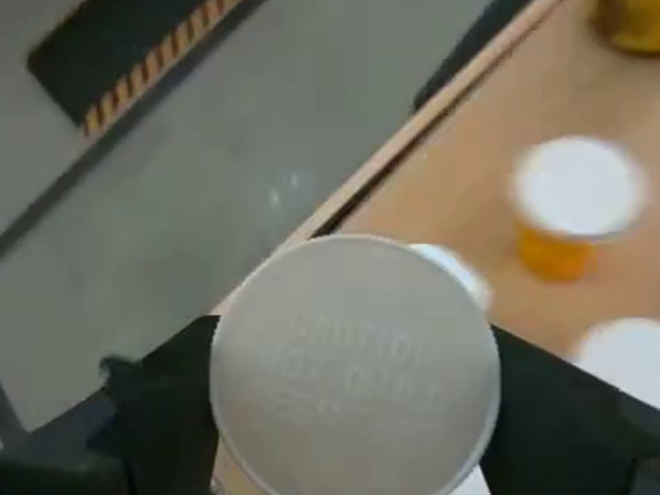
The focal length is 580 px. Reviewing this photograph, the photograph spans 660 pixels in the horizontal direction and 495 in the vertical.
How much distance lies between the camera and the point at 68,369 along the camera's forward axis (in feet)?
4.954

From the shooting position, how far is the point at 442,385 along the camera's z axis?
3.47 inches

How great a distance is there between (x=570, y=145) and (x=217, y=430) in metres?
0.195

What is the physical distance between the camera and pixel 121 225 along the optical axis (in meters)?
1.621

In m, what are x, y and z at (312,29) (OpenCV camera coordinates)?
(-0.054, -0.638, 1.677)

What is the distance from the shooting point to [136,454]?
0.198 feet

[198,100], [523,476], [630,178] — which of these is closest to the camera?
[523,476]

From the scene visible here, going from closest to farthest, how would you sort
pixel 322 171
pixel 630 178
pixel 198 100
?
pixel 630 178 < pixel 322 171 < pixel 198 100

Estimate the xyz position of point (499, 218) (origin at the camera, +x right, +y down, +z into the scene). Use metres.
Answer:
(0.086, -0.015, 0.301)

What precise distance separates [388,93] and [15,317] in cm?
123.5

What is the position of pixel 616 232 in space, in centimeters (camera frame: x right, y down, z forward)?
(10.4, -0.6, 21.8)

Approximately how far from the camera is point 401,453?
0.086 metres

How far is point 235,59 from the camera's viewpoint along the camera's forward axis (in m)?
1.716

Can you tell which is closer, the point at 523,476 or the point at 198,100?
the point at 523,476

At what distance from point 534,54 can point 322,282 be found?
285mm

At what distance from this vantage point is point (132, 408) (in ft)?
0.223

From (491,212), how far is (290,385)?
0.235 meters

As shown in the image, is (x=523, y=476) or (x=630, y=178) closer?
(x=523, y=476)

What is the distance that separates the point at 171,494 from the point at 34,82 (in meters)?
2.174

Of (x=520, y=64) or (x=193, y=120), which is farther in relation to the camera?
(x=193, y=120)

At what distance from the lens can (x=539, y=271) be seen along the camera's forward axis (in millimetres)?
283

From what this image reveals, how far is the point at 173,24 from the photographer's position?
1.821 metres

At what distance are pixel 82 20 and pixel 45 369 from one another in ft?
3.950
